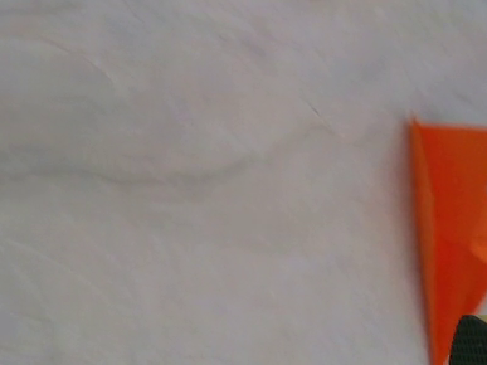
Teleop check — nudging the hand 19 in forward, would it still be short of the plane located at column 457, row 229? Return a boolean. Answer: false
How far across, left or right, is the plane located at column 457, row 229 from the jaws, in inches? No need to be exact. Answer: right: 8
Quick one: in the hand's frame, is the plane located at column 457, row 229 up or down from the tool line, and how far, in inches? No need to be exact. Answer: down: 6
